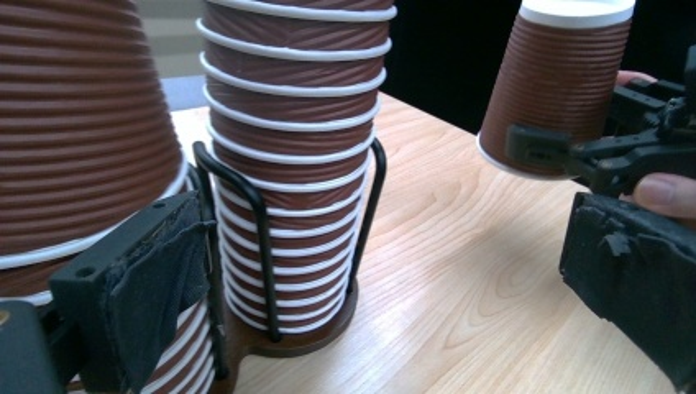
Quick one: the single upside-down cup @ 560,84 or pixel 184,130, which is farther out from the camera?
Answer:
pixel 184,130
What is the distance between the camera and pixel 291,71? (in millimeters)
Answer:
about 139 millimeters
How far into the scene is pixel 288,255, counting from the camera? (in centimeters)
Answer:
about 18.7 centimeters
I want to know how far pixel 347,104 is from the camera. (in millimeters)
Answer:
about 155 millimeters
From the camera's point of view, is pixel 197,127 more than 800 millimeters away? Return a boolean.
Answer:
false
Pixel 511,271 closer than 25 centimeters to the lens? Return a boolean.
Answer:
false
